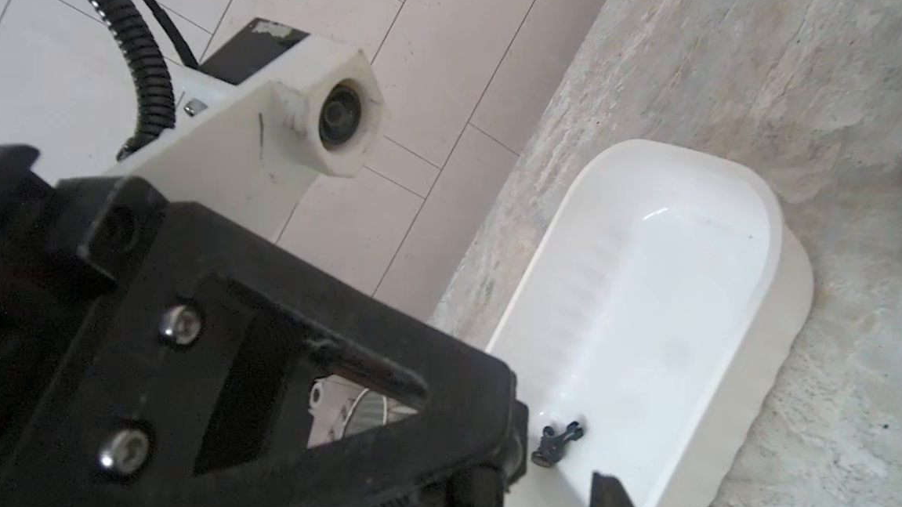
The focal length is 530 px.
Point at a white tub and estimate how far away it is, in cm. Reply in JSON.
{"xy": [653, 320], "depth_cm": 35.1}
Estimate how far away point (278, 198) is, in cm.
16.1
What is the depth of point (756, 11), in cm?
39.1
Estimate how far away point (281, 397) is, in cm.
12.6
